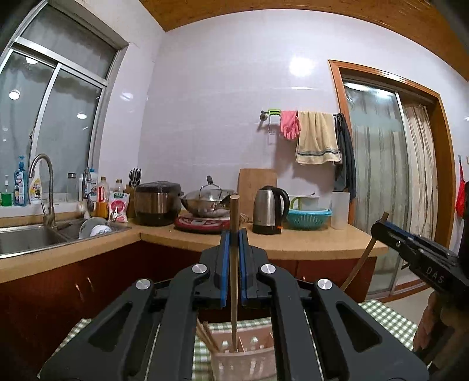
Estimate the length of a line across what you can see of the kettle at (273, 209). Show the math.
True size: about 17.4 cm
Opposite edges: (253, 208), (288, 211)
Size in pixels = sqrt((288 - 253)^2 + (211 - 208)^2) = 35 px
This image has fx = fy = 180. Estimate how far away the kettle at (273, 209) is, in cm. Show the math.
Depth = focal length * true size / size in pixels = 180 * 17.4 / 35 = 89.5 cm
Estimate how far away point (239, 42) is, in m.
1.26
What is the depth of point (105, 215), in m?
0.91
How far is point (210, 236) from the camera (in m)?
0.80
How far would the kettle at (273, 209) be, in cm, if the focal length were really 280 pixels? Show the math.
Depth = focal length * true size / size in pixels = 280 * 17.4 / 35 = 139.2 cm
